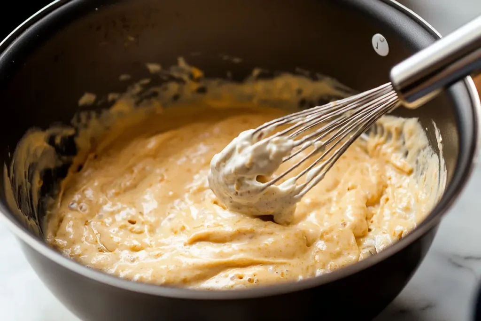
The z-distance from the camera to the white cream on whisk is 379 millimetres.
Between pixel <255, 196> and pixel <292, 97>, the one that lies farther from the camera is pixel <292, 97>.
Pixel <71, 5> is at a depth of 410 millimetres.
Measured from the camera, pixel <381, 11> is 402 millimetres away.
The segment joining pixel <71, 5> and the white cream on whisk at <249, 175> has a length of 134 millimetres.
